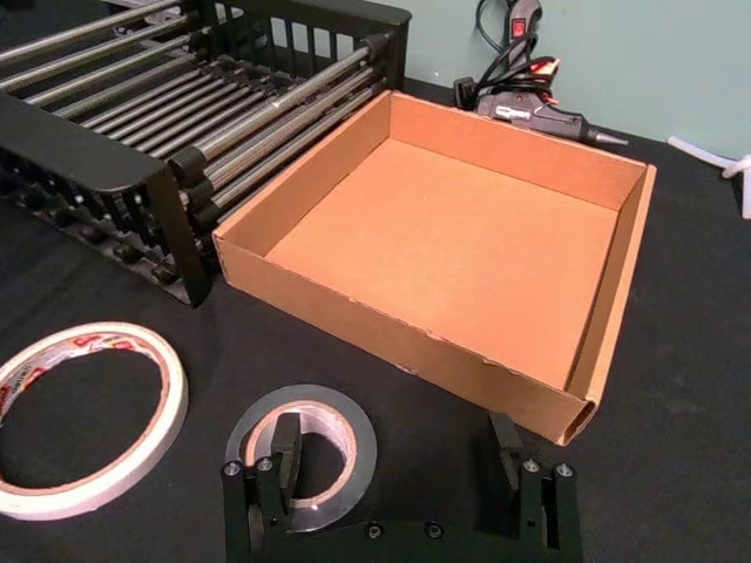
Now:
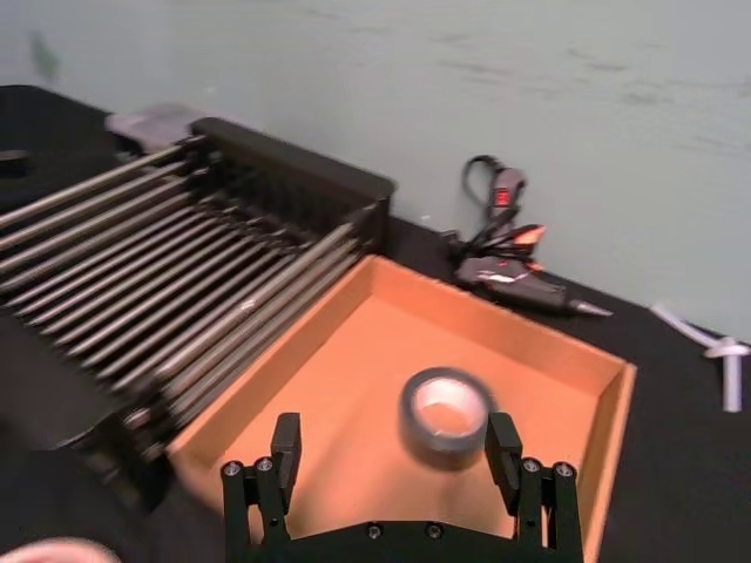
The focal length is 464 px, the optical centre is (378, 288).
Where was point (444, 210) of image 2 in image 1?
[456, 64]
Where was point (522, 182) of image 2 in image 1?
[538, 11]
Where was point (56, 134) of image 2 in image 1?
[45, 19]
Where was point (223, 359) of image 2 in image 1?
[255, 161]
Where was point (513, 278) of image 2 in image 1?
[530, 112]
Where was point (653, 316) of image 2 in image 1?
[669, 146]
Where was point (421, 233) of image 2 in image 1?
[433, 89]
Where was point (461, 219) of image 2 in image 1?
[475, 67]
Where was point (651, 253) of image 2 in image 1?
[671, 77]
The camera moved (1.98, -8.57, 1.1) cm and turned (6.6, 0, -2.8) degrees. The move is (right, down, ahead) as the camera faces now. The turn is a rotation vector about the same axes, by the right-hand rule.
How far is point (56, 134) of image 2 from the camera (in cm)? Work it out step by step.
In image 1: (45, 19)
Lens distortion: small
Without the rotation = (45, 19) rotated by (-6.6, 0, 2.8) degrees = (76, 72)
Parallax in y = 72 - 134 = -62 px
Pixels from centre = 72 - 288 = -216 px
Depth = (focal length × move down - pixels from centre × move ahead) / parallax = (464 × (-8.57) - (-216) × 1.1) / (-62) = (-3976.48 - (-237.6)) / (-62) = -3738.88 / (-62) = 60.3 cm
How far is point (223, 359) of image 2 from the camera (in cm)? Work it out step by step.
In image 1: (255, 161)
Lens distortion: small
Without the rotation = (255, 161) rotated by (-6.6, 0, 2.8) degrees = (263, 211)
Parallax in y = 211 - 359 = -148 px
Pixels from centre = 211 - 288 = -77 px
Depth = (focal length × move down - pixels from centre × move ahead) / parallax = (464 × (-8.57) - (-77) × 1.1) / (-148) = (-3976.48 - (-84.7)) / (-148) = -3891.78 / (-148) = 26.3 cm
